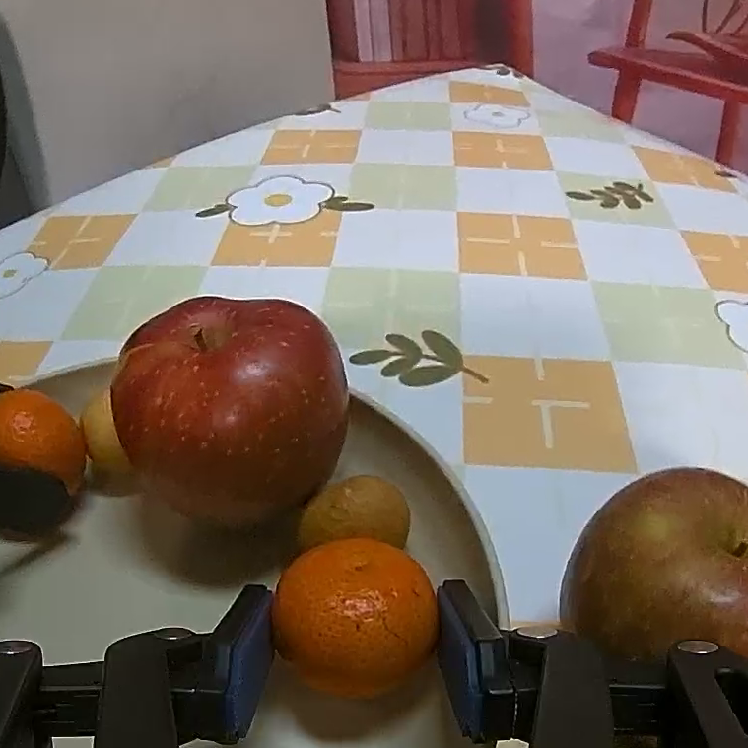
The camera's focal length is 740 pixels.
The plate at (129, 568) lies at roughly 7.9 inches from the camera.
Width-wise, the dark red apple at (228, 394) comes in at 2.3 inches.
